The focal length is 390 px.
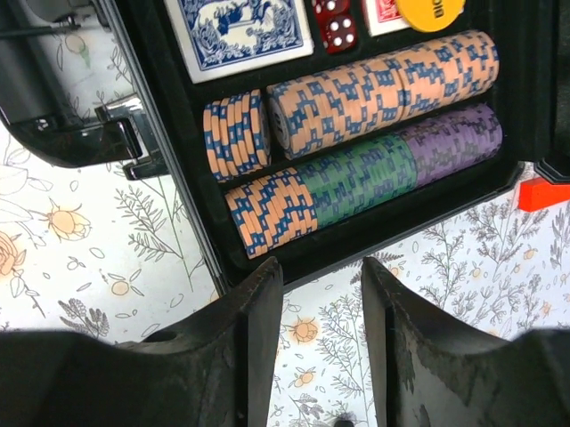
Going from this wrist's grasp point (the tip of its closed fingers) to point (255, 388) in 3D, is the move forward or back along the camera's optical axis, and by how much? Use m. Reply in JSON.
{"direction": "back", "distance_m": 0.054}

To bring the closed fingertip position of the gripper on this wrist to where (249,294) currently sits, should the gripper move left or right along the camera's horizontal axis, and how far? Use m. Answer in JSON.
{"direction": "left", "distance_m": 0.023}

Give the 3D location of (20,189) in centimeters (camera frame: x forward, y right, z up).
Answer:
(20.5, -13.1, 1.2)

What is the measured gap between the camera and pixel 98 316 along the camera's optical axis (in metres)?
0.24

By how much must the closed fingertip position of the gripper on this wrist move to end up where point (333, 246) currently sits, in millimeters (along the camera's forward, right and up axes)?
(77, 15, 0)

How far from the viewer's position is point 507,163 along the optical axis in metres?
0.25

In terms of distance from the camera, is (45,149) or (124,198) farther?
(124,198)

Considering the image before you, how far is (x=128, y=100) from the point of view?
0.17m

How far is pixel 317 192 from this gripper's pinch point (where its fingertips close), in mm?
66

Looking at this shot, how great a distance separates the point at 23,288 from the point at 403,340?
0.22 m

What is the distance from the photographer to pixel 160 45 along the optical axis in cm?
16.8

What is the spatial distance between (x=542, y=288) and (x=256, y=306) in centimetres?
40.0

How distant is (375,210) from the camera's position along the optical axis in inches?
9.15

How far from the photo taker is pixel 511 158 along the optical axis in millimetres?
243

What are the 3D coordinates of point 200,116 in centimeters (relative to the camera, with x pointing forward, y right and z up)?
(19.2, -4.0, 4.7)

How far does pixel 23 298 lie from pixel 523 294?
41.4 cm

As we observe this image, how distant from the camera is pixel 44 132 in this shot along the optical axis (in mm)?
180

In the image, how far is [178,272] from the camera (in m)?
0.24

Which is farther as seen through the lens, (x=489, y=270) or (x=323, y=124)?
(x=489, y=270)

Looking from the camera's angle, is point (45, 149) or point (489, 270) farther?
point (489, 270)

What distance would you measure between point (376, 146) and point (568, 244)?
0.29 meters

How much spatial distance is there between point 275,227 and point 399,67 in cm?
10.9

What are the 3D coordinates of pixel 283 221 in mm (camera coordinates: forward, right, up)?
(204, 0, -4)

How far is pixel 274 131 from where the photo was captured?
0.22 meters

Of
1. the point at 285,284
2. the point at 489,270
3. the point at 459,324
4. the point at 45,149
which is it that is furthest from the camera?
the point at 489,270

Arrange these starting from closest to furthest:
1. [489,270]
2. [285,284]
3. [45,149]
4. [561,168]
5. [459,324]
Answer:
[459,324] → [45,149] → [285,284] → [561,168] → [489,270]

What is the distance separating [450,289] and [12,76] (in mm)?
331
